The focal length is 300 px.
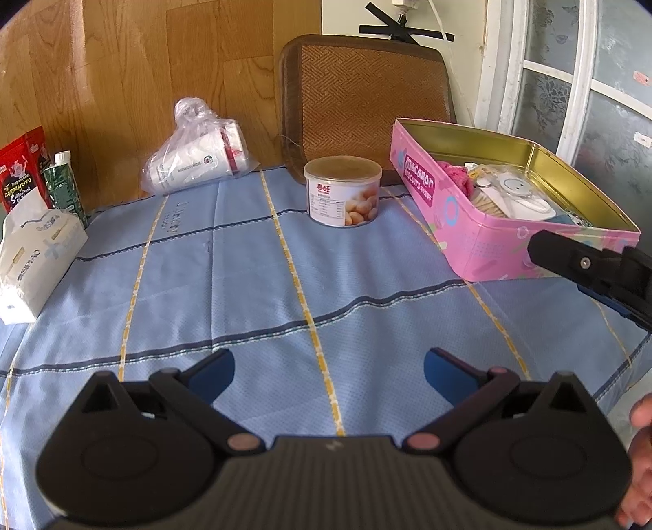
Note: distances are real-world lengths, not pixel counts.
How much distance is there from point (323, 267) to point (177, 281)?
135mm

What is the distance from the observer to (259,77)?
418 mm

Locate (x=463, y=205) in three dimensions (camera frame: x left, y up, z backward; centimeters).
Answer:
(-11.0, 6.2, -23.5)

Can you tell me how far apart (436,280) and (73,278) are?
1.258 feet

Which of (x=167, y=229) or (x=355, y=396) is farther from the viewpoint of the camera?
(x=167, y=229)

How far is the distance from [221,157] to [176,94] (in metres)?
0.16

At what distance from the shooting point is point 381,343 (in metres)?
0.21

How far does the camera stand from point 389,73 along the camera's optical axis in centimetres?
45.0

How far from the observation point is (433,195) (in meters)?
0.29

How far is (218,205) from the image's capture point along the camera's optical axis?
359 mm

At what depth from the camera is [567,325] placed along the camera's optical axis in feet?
0.71

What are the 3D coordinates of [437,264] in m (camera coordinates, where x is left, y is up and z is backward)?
(-0.097, 0.013, -0.270)

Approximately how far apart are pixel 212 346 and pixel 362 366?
106 millimetres

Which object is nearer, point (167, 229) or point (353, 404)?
point (353, 404)

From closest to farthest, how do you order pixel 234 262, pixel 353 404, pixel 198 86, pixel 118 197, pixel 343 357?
pixel 353 404 → pixel 343 357 → pixel 234 262 → pixel 198 86 → pixel 118 197

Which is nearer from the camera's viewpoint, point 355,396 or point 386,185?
point 355,396

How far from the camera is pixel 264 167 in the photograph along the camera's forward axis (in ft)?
1.49

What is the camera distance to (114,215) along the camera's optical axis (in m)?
0.36

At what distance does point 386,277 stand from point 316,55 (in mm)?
403

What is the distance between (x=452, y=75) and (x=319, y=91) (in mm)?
330

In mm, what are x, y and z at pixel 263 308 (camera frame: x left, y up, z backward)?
(54, -23, -229)

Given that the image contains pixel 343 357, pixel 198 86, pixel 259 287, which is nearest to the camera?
pixel 343 357

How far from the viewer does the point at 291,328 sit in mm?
215
